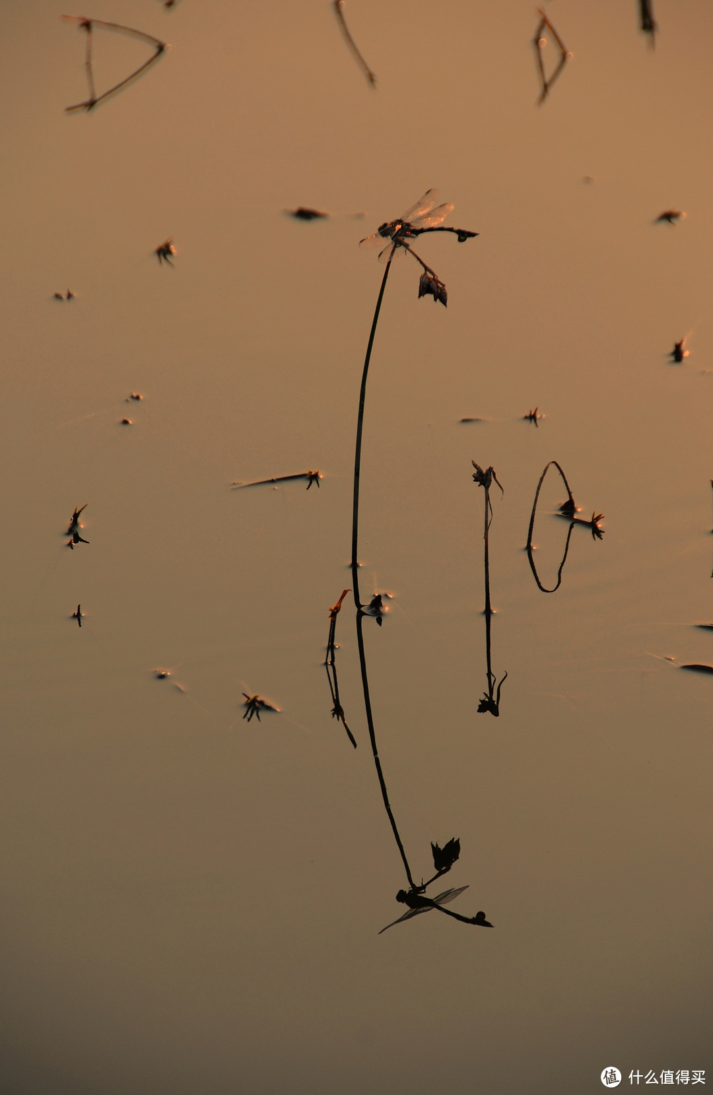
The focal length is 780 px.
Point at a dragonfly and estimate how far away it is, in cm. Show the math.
Location: (413, 227)
Edge pixels: (360, 247), (455, 207)
Size in the image = √((455 - 360)² + (247 - 207)²) = 103 px
Physical size ≈ 5.5 cm
Depth = focal length × physical size / size in the image = 780 × 5.5 / 103 = 41.7 cm
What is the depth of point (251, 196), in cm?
45.0
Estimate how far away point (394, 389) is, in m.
0.45
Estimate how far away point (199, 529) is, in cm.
44.3
